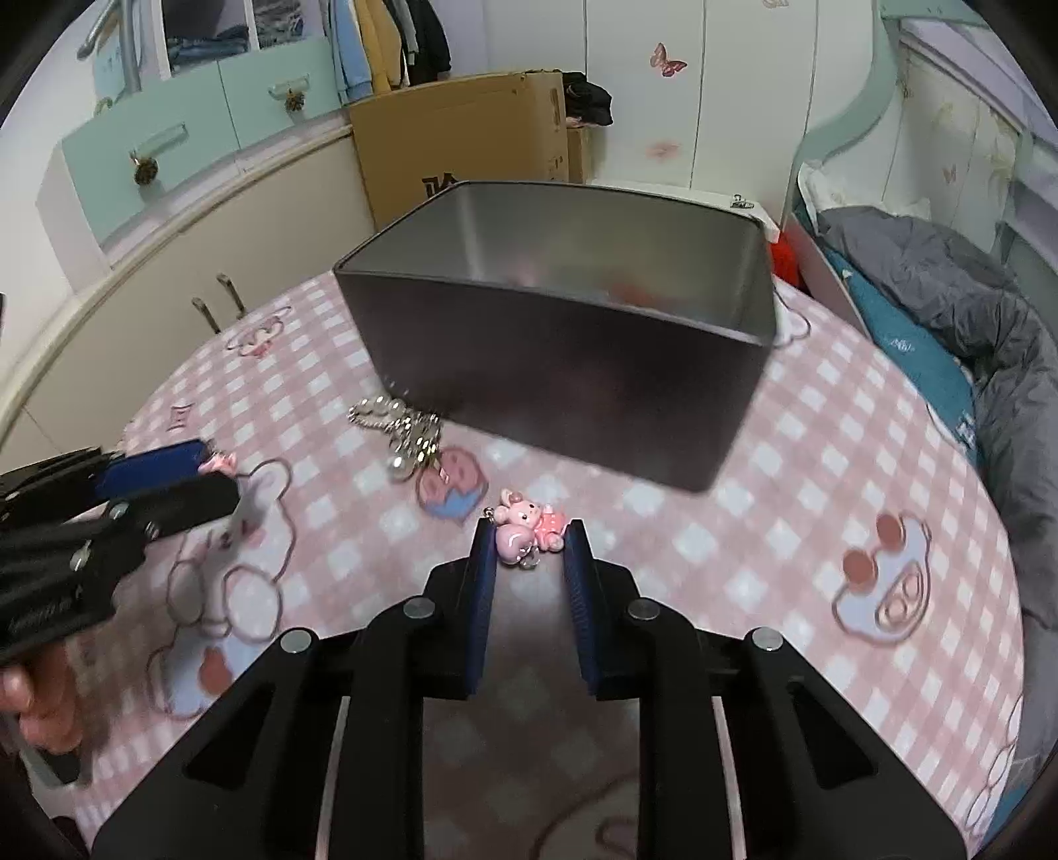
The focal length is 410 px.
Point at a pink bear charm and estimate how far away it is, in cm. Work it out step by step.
Location: (530, 526)
Edges: (510, 565), (535, 503)
Size in the image = √((535 - 510)² + (565 - 503)²) = 67 px
Real size ≈ 2.1 cm
Depth = focal length · real size / size in the image = 410 · 2.1 / 67 = 12.9 cm
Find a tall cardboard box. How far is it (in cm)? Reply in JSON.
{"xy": [424, 138], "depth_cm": 68.8}
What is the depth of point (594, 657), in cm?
6.9
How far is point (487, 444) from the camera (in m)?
0.155
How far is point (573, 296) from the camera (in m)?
0.096
